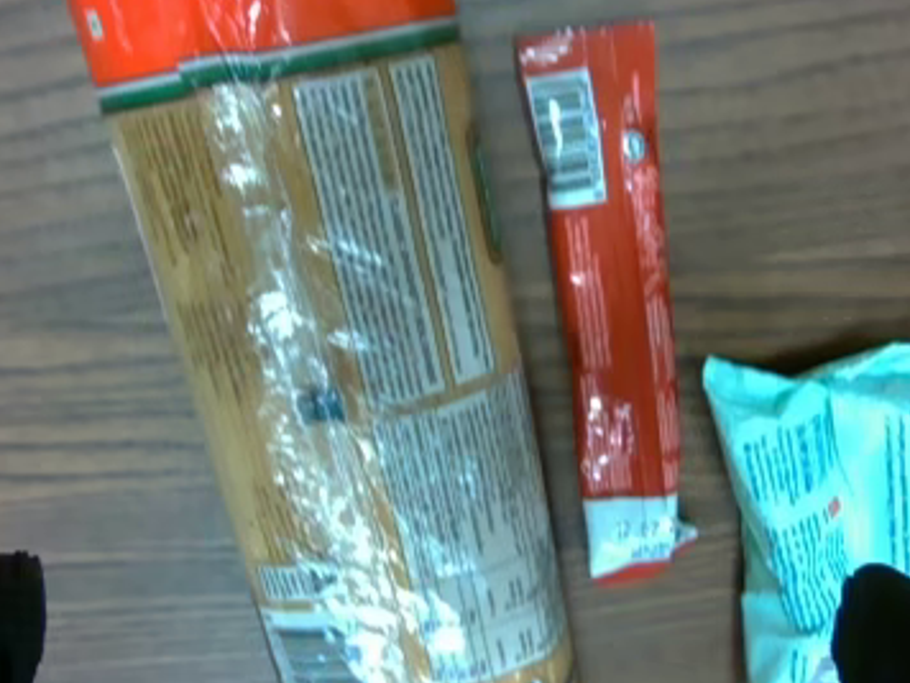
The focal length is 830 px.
Aiming the tool tip at the thin glossy red packet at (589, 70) without moving forward requires 3 cm to the right and 4 cm up.
The approach depth from the fingertips to the thin glossy red packet is about 14 cm.
